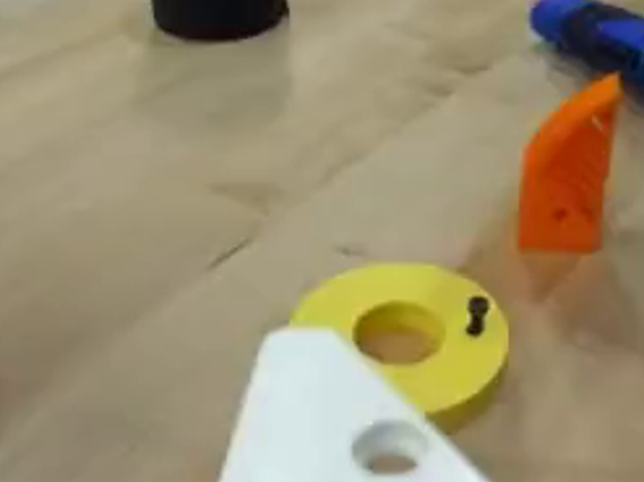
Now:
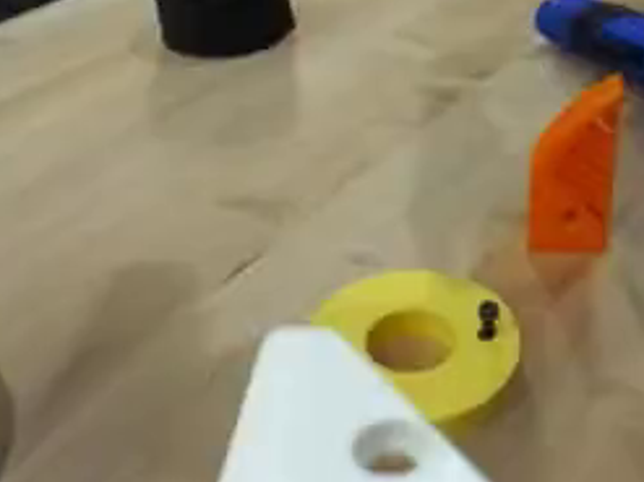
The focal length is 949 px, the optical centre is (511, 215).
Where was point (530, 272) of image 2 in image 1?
[520, 268]
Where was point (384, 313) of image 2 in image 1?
[372, 306]
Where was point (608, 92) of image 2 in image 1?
[604, 92]
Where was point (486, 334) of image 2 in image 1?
[474, 330]
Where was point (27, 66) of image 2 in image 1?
[15, 41]
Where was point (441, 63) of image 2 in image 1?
[435, 57]
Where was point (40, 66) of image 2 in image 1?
[28, 42]
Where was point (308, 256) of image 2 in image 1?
[297, 244]
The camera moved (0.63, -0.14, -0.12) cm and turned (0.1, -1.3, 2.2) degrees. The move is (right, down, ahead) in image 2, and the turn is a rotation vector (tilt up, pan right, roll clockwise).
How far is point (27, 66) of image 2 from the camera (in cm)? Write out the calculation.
Match in image 1: (15, 41)
Lens distortion: small
Without the rotation = (15, 41) rotated by (-0.1, 1.3, -2.2) degrees = (36, 63)
Shift in x = 36 − 27 = 9 px, too small to triangulate
Estimated depth ≈ 59.5 cm
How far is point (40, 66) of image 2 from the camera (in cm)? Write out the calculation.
Match in image 1: (28, 42)
Lens distortion: small
Without the rotation = (28, 42) rotated by (-0.1, 1.3, -2.2) degrees = (49, 64)
Shift in x = 49 − 40 = 9 px, too small to triangulate
Estimated depth ≈ 59.6 cm
